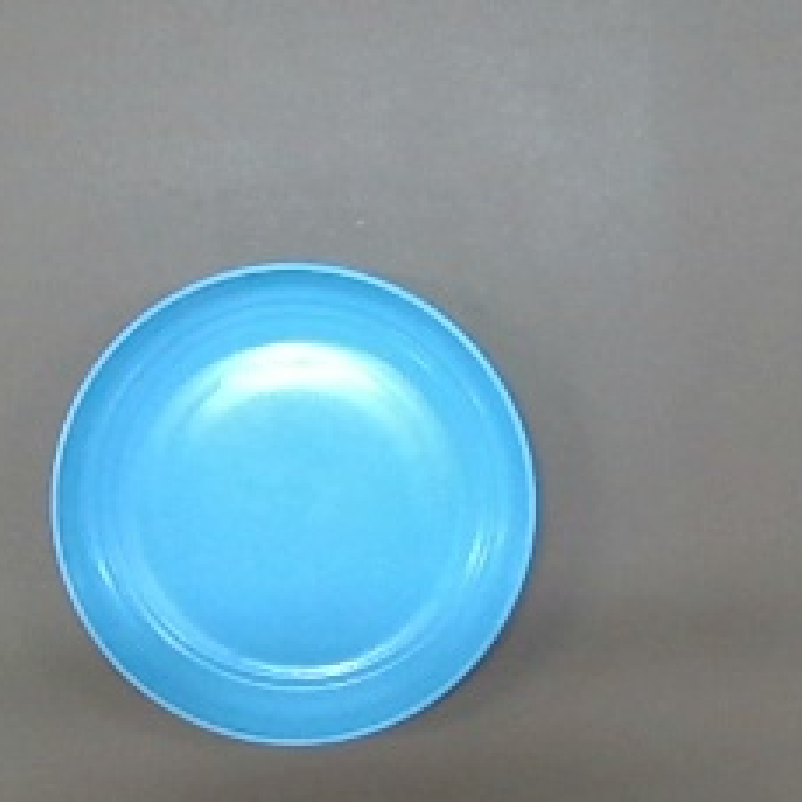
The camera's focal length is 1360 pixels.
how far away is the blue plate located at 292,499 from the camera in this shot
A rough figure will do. ~57 cm
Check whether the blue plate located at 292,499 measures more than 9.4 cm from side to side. Yes
